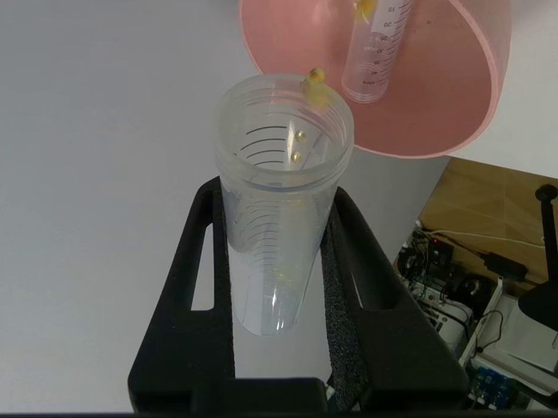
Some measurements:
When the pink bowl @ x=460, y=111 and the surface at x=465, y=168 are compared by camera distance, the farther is the surface at x=465, y=168.
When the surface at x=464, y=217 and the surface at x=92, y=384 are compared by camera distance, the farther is the surface at x=464, y=217.
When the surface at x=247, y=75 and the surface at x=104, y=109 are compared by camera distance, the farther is the surface at x=247, y=75.
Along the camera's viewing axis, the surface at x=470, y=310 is 236.1 centimetres out.
